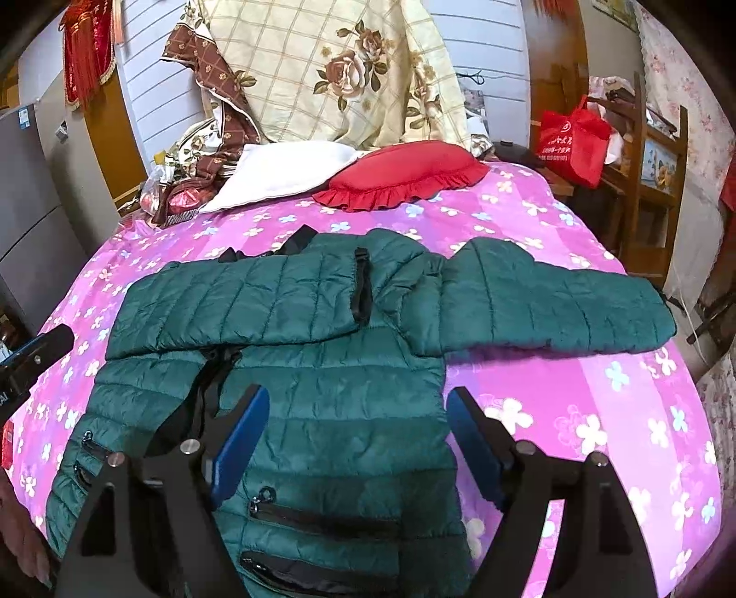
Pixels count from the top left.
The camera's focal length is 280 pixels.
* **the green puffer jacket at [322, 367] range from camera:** 249 mm.
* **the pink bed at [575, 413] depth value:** 191 mm.
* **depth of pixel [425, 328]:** 235 mm.
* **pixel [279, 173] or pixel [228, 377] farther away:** Pixel [279, 173].
